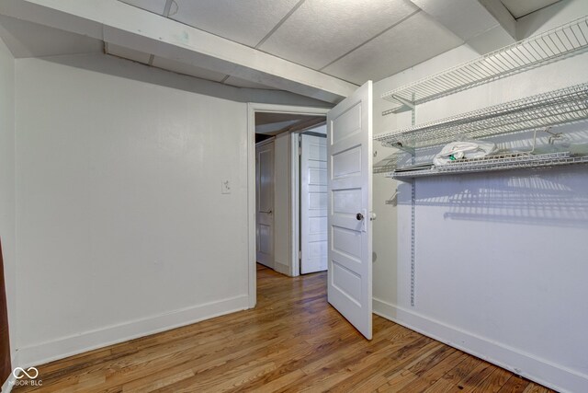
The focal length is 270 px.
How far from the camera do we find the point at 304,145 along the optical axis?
11.9 feet

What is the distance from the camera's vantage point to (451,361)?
68.1 inches

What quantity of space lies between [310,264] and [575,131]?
2888 mm

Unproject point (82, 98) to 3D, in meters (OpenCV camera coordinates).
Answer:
(-1.44, -0.67, 1.83)

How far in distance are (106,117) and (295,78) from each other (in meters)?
1.40

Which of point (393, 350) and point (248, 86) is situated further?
point (248, 86)

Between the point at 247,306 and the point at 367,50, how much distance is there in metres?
2.38

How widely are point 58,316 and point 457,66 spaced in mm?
2910

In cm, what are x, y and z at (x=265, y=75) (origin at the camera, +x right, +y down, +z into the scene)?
(-21, -89, 196)

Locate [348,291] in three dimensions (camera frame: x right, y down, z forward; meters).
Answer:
(0.46, 0.80, 2.26)

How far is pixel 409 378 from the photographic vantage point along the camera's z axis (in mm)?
1566

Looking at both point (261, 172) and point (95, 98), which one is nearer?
point (95, 98)

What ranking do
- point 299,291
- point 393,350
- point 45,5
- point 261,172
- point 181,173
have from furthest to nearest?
point 261,172
point 299,291
point 181,173
point 393,350
point 45,5

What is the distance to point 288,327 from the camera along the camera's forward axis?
2186mm

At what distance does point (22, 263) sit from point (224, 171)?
4.78 ft

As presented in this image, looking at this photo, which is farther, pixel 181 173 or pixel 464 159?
pixel 181 173

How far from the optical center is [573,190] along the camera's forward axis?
1401mm

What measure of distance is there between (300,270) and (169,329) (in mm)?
1829

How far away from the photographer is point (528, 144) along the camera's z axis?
1.54 m

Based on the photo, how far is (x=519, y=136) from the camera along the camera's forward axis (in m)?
1.58

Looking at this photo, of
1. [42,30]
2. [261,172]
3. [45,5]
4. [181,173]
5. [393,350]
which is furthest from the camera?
[261,172]

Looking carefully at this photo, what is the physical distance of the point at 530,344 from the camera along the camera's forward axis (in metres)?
1.55

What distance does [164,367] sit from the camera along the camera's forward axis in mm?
1675
